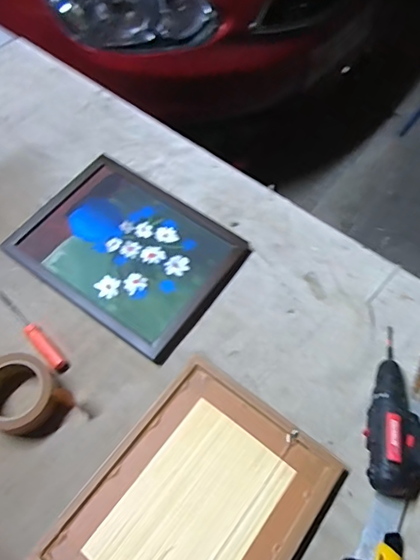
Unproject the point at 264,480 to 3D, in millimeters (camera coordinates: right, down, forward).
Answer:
(72, 265, 603)

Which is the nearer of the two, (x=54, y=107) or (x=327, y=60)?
(x=54, y=107)

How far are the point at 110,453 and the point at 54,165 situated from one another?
0.524 metres

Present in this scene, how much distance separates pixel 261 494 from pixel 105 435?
8.93 inches

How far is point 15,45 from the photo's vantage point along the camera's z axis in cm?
103.4

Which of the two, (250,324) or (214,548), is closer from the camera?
(214,548)

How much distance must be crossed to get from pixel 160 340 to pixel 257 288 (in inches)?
7.26

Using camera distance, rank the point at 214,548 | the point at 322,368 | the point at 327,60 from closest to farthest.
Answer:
the point at 214,548 < the point at 322,368 < the point at 327,60

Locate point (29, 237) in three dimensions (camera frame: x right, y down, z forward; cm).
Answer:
(-30.7, -7.2, 77.8)

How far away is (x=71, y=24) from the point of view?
109.3 cm

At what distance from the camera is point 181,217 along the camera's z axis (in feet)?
2.628

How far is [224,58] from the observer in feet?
4.053

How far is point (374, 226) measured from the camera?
1721 mm

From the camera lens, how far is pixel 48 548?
0.553 metres

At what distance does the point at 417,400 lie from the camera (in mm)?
662

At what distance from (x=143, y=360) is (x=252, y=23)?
3.193ft

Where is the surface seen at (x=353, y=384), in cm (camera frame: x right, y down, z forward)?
(21.4, 15.6, 67.9)

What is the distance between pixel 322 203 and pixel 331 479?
1.323 m

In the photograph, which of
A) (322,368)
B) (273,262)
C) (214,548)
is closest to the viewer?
(214,548)

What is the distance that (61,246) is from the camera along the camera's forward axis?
0.774 meters

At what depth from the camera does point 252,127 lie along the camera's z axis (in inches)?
56.94

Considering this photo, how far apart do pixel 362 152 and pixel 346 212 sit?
1.209 feet

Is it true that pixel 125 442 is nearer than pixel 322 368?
Yes
